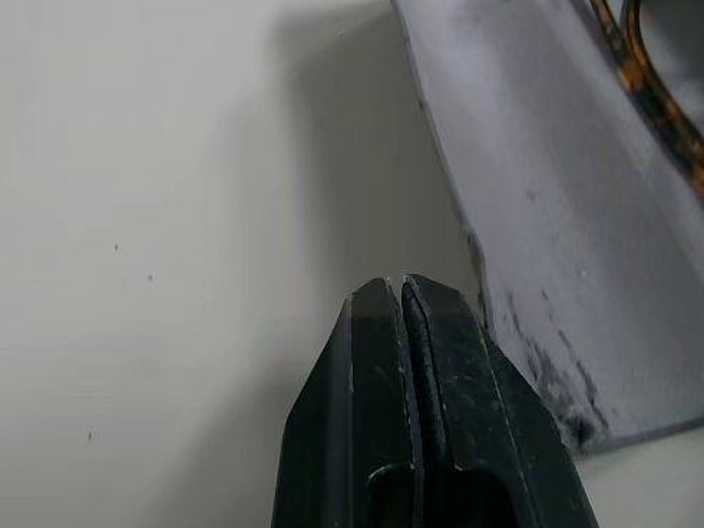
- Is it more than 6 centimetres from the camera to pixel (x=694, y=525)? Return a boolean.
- true
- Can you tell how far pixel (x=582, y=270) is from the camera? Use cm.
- about 12.6 centimetres
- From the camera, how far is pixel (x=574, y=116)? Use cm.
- about 14.8 centimetres
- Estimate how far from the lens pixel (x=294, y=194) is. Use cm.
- about 15.4 centimetres
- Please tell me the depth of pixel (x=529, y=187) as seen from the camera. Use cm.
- about 13.9 centimetres
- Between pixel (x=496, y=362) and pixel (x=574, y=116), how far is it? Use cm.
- about 10.1 centimetres
